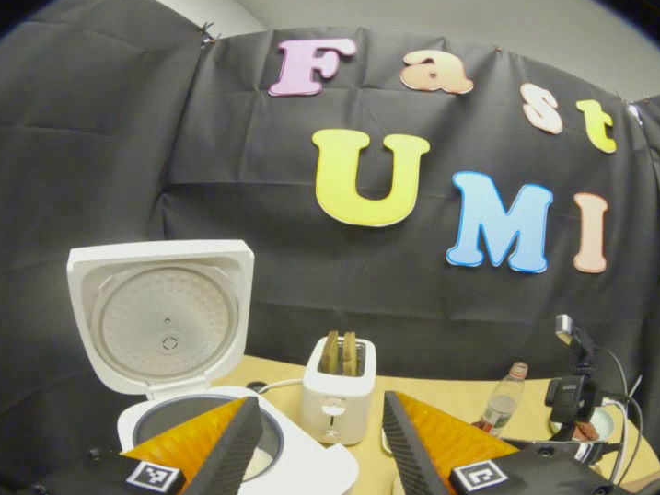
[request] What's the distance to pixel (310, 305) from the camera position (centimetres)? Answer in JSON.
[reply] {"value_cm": 95.0}
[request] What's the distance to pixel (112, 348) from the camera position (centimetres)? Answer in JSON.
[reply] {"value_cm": 29.7}
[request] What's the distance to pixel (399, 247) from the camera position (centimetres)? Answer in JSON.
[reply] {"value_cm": 90.4}
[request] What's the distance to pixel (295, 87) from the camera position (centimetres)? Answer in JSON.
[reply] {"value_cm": 93.6}
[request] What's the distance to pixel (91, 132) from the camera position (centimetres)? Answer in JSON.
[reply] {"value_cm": 59.0}
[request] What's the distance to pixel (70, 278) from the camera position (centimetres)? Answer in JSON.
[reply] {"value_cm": 22.7}
